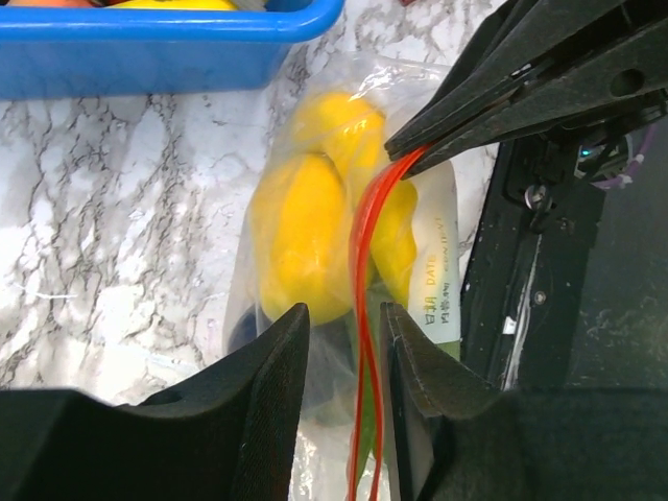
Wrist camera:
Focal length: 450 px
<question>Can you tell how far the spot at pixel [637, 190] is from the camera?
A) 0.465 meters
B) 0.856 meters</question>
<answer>A</answer>
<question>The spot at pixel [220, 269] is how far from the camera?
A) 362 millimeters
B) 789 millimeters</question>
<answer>A</answer>
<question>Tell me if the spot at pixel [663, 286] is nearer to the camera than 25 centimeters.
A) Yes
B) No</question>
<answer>B</answer>
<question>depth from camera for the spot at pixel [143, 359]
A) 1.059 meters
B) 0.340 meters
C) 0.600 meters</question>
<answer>B</answer>
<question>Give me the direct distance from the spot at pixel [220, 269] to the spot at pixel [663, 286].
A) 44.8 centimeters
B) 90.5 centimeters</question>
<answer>A</answer>
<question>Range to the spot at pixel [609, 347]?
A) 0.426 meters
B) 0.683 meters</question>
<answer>A</answer>
